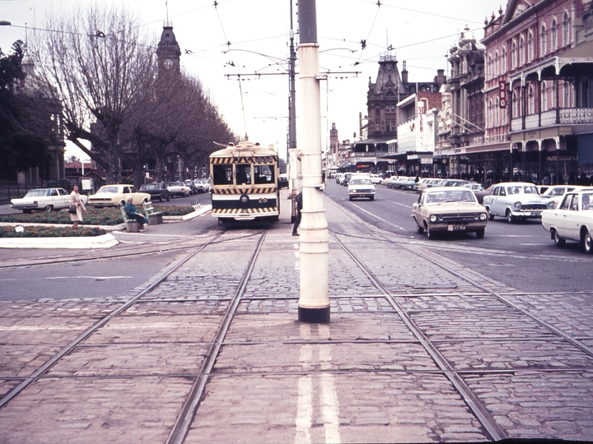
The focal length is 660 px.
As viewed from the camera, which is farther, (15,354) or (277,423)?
(15,354)

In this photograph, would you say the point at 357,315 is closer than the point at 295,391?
No

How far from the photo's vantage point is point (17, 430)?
196 inches

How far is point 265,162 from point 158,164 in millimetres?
45733

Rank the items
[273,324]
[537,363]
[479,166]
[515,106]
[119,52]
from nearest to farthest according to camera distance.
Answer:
[537,363], [273,324], [119,52], [515,106], [479,166]

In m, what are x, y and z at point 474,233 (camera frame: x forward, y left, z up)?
(22.32, -6.01, -0.40)

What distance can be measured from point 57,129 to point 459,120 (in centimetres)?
4855

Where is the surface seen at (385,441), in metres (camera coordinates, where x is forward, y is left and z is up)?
(4.63, -0.63, -1.54)

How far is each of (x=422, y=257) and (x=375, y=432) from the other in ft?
36.0

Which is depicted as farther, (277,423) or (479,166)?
(479,166)

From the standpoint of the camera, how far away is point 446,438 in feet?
15.2

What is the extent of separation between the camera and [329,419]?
5023 millimetres

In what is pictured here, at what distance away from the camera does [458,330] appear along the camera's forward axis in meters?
7.89

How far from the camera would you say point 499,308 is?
9.22 m

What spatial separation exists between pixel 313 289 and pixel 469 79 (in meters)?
66.1

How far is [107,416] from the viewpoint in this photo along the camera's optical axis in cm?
522

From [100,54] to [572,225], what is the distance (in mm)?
27718

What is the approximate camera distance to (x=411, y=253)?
1639 centimetres

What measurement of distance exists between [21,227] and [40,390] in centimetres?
1712

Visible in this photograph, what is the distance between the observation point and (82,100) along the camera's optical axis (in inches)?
1465

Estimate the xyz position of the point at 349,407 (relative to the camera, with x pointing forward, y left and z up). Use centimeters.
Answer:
(529, -42, -148)

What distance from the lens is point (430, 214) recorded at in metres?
19.6

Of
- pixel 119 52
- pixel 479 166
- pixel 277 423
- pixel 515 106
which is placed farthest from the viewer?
pixel 479 166
